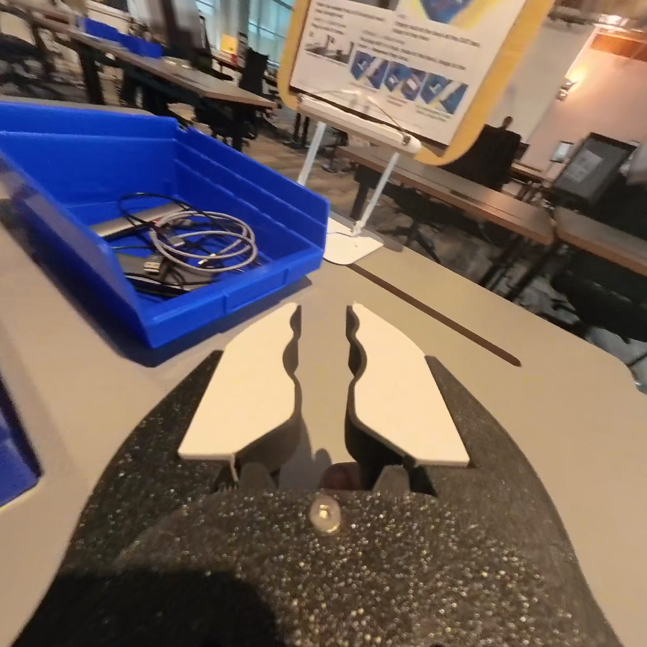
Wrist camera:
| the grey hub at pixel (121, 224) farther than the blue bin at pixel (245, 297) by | 6.5 centimetres |
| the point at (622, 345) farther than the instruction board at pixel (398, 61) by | 183.9 centimetres |
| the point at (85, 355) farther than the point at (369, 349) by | 11.3 centimetres |
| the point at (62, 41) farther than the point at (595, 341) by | 62.2 centimetres |
